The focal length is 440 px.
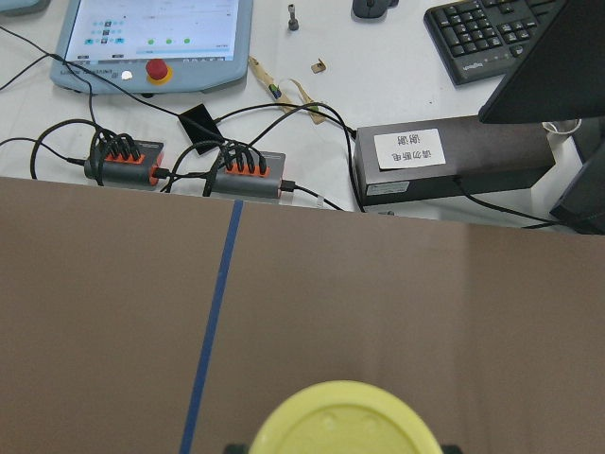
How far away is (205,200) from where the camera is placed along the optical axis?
19.07 inches

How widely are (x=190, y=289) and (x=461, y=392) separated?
281 mm

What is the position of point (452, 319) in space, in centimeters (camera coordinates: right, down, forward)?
(14.5, 9.2, 42.8)

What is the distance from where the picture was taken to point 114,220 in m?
0.481

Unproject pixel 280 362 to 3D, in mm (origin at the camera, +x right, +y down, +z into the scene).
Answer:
(-23, 132, 422)

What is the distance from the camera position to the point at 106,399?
417 millimetres

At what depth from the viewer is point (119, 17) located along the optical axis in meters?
0.684

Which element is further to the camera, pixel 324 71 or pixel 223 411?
pixel 324 71

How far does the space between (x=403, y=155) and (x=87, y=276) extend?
0.382m

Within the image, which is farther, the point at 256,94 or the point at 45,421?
the point at 256,94

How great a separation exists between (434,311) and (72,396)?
0.361m

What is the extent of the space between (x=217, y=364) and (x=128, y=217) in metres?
0.190

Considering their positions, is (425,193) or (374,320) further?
(425,193)

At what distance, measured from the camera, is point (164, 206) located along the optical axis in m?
0.484

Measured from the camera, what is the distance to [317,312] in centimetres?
43.6

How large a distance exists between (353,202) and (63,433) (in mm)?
408

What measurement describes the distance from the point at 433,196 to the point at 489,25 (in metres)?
0.301

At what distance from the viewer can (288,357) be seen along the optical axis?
0.423 metres

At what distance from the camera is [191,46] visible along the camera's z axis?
2.147 ft

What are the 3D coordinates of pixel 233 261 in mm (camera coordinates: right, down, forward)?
(-74, 38, 459)

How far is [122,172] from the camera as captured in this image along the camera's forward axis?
58.3 centimetres

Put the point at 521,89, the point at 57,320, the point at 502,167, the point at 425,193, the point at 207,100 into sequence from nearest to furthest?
the point at 521,89 < the point at 57,320 < the point at 502,167 < the point at 425,193 < the point at 207,100

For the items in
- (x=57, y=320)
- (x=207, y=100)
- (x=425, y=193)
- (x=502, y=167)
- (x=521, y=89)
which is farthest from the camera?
(x=207, y=100)
